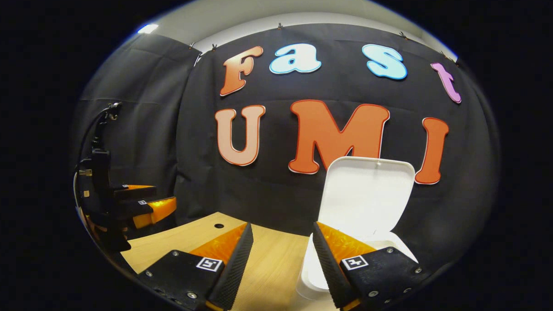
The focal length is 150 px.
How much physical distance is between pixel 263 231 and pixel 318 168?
455 millimetres

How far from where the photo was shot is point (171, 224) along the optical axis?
748 mm

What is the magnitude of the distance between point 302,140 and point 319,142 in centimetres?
6.4

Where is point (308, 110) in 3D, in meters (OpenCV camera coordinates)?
(0.117, -0.191, 0.510)

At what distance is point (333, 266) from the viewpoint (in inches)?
2.32

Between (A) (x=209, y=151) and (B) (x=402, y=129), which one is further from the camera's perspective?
(A) (x=209, y=151)

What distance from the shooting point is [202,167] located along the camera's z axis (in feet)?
2.442

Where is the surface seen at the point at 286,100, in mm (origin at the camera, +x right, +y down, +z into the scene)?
(41, -263, 572)

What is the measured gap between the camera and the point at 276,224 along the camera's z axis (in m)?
0.668

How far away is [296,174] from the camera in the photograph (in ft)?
1.928

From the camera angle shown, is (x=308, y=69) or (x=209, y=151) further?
(x=209, y=151)

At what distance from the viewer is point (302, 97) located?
0.534 m

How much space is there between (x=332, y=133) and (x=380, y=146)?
0.182m

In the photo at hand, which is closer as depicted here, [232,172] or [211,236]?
[211,236]

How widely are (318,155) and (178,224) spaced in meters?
1.035

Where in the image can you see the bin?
(313,272)

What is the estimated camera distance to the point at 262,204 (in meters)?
0.684

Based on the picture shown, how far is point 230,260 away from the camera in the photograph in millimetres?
70
